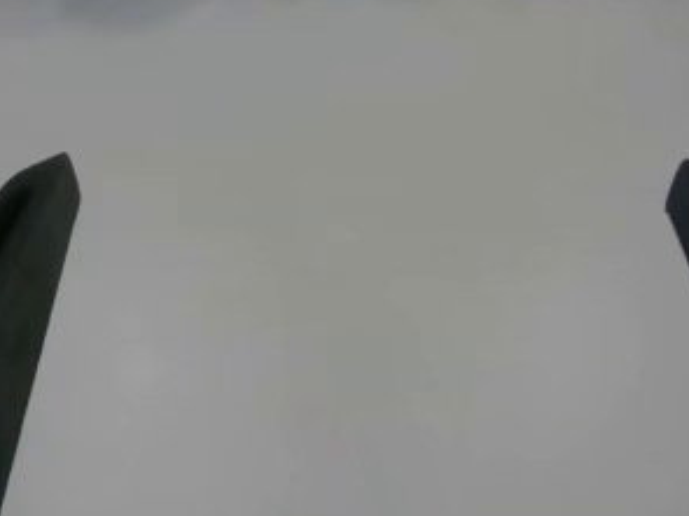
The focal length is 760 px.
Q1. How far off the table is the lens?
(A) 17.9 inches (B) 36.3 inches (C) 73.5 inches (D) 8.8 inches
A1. (D) 8.8 inches

